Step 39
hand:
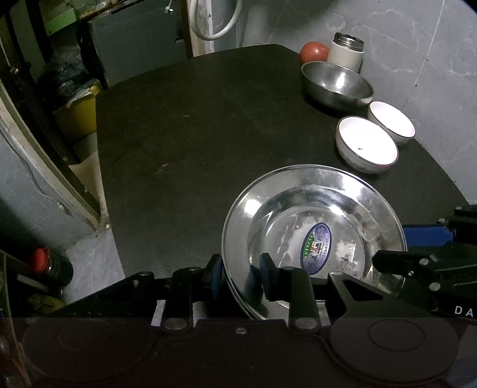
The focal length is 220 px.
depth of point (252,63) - 408 millimetres
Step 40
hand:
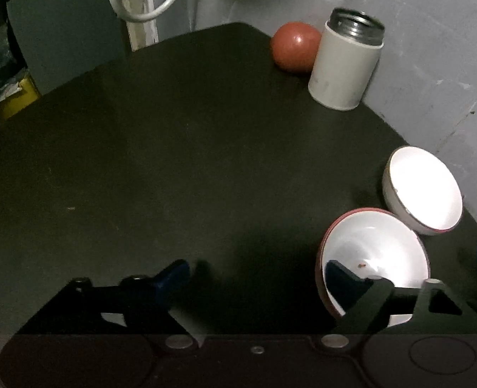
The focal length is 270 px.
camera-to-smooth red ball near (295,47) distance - 266 millimetres
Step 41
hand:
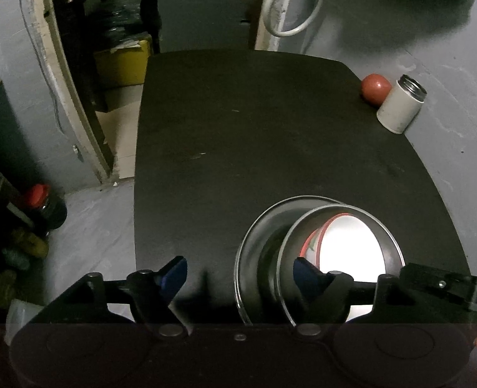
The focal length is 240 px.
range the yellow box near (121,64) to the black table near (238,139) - 1510 millimetres
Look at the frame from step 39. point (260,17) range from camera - 472 millimetres
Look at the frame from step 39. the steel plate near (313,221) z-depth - 192 millimetres
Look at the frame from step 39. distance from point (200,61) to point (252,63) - 116 millimetres
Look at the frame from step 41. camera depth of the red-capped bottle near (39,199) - 754 millimetres
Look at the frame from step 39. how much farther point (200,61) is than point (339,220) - 223 millimetres
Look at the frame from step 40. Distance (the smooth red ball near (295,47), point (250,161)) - 153 millimetres
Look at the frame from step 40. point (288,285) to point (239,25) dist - 414 millimetres
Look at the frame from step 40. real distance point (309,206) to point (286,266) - 56 millimetres
